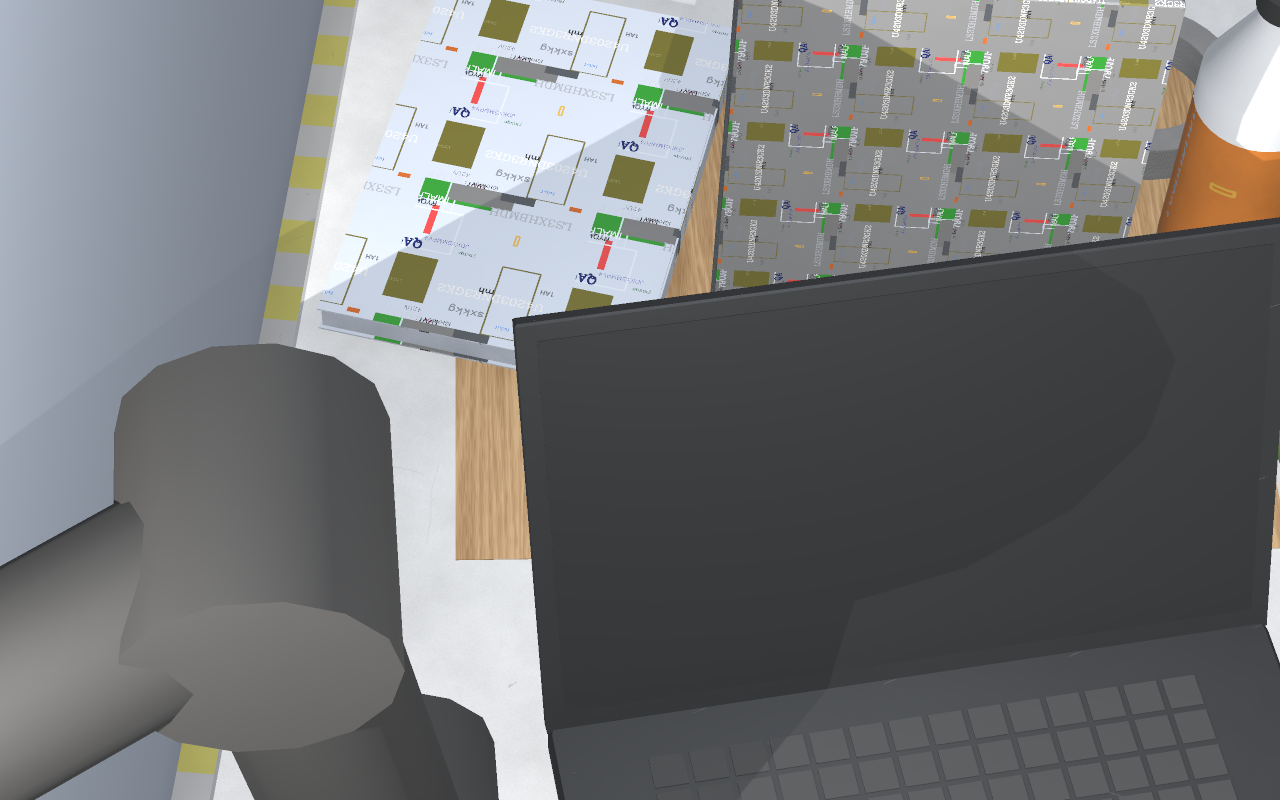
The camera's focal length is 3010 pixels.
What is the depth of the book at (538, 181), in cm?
162.4
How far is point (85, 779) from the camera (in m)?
2.026
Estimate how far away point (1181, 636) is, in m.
1.437
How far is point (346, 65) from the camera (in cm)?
165.2
